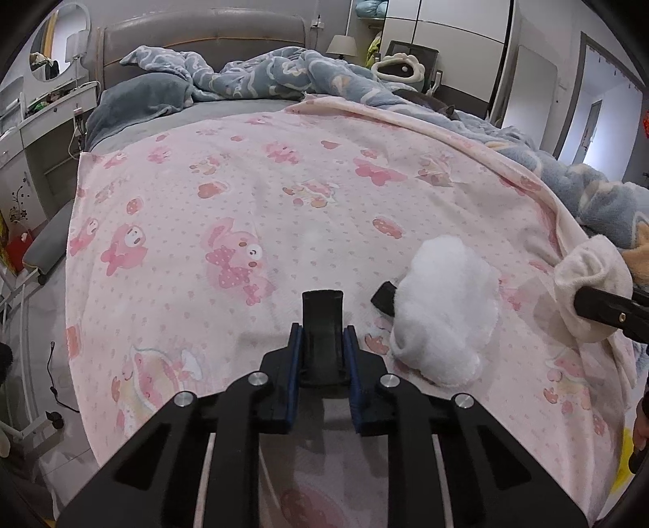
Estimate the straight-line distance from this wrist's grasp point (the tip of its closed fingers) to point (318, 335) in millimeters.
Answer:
16

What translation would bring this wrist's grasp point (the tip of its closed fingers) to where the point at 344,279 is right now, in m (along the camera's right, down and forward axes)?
(0.014, -0.028, 0.027)

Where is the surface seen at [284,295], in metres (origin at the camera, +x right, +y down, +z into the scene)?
(-0.022, 0.015, 0.144)

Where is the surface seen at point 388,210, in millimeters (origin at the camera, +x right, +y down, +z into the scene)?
(61, -54, 222)

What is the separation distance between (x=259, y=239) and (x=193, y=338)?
85 mm

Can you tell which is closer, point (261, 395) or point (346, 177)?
point (261, 395)

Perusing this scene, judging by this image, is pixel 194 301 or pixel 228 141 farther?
pixel 228 141

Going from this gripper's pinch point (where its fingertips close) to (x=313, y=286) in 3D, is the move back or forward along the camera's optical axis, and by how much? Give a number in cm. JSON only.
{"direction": "forward", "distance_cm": 2.0}

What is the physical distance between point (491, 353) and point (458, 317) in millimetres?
66

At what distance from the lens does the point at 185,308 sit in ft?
0.42

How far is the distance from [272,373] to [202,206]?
0.17 metres

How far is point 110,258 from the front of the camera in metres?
0.15

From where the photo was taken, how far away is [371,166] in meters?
0.29

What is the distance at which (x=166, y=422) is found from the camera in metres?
0.05

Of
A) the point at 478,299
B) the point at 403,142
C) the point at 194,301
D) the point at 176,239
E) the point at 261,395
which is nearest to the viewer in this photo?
the point at 261,395

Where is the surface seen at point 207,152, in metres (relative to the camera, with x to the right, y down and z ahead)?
(-0.156, -0.158, 0.287)

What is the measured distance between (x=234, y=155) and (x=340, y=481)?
0.33m

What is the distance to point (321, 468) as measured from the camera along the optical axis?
3.15 inches

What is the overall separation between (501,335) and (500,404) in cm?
5.1

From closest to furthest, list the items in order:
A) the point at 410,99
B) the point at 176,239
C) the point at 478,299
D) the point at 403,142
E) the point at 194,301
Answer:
the point at 478,299
the point at 194,301
the point at 176,239
the point at 403,142
the point at 410,99

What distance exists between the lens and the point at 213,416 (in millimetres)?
64

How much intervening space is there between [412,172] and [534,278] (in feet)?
0.62

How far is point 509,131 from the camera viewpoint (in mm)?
451

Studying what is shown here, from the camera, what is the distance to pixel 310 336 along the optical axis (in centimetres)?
11.5

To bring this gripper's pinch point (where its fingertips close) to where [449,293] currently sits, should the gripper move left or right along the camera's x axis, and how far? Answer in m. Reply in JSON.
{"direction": "right", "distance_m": 0.056}

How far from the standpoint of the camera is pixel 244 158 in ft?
0.91

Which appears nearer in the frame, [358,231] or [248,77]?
[358,231]
